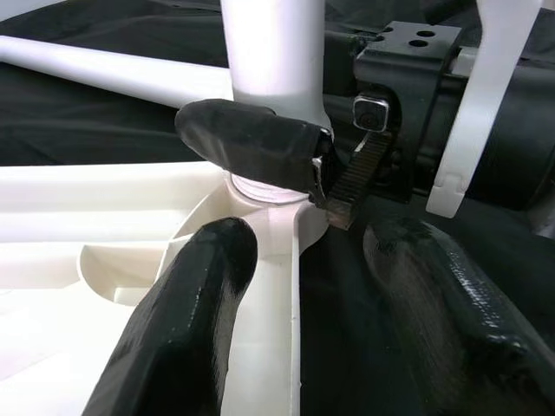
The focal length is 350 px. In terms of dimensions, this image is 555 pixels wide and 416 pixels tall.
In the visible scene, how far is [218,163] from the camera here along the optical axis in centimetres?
13.2

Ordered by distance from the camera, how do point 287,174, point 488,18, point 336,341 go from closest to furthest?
point 488,18
point 287,174
point 336,341

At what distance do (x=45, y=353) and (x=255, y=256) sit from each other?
0.12m

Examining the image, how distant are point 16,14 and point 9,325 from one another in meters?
0.48

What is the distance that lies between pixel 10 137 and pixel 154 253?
9.22 inches

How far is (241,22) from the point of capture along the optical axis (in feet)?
0.40

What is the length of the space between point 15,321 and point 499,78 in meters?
0.21

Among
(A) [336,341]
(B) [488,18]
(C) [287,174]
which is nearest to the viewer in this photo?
(B) [488,18]

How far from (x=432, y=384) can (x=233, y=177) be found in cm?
12.6

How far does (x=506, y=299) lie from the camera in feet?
0.21

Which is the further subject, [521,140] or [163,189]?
[163,189]

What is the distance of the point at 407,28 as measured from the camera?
12.1 cm

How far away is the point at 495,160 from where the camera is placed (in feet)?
0.34

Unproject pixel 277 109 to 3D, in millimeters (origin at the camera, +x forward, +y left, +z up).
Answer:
(138, 2, 38)

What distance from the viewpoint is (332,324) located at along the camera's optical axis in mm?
169

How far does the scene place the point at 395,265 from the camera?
0.273 ft

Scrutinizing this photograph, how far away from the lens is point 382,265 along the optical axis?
91 mm

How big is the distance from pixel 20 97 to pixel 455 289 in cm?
42.9

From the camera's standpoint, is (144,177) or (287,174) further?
(144,177)

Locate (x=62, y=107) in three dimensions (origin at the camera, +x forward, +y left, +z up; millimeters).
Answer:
(333, 209, 95)

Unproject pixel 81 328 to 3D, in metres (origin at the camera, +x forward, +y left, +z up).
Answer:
(0.159, 0.092, -0.055)

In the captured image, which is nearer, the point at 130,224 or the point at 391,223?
the point at 391,223

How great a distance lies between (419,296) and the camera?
2.84 inches
